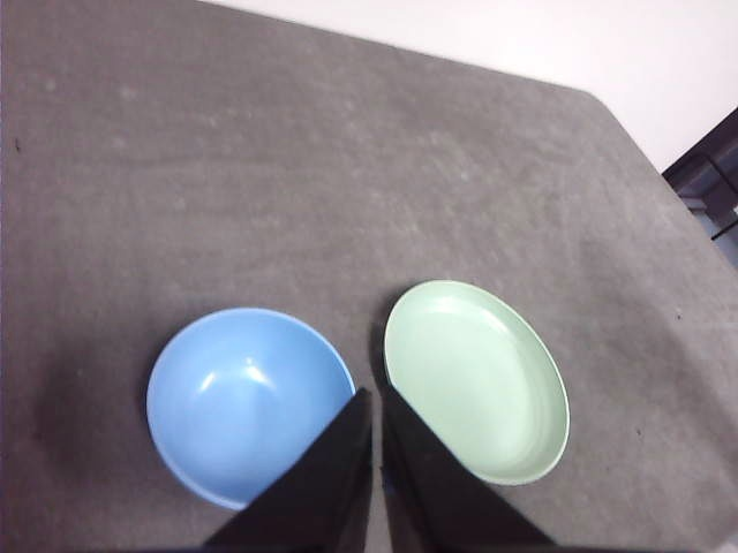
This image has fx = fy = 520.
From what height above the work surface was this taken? The camera is at 14.6 inches.
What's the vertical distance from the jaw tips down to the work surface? The tips are 10.5 inches up.
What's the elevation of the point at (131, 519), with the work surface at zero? Its height is 0.0 inches.
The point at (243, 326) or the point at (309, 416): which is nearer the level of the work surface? The point at (309, 416) is lower.
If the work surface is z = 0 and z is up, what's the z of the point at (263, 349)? Its height is 0.9 inches.
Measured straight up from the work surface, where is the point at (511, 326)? It's 0.7 inches up.
